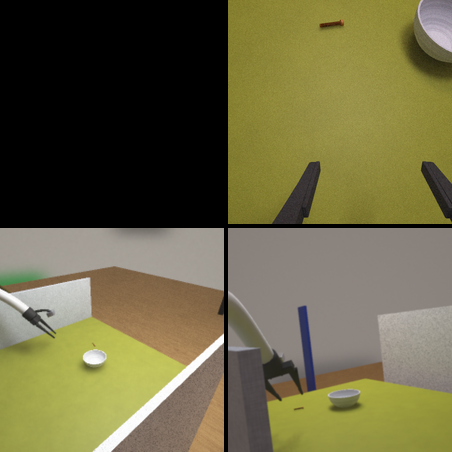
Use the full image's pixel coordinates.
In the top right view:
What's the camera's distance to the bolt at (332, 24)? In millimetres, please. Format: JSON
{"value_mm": 275}
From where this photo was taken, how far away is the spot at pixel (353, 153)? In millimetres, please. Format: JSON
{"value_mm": 217}
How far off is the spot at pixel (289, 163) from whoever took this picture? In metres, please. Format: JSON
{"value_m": 0.206}
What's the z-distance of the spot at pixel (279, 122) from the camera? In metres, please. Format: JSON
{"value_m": 0.221}
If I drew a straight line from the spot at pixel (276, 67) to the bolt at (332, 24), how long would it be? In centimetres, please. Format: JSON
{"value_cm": 11.4}
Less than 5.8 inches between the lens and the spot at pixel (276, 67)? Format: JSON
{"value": false}
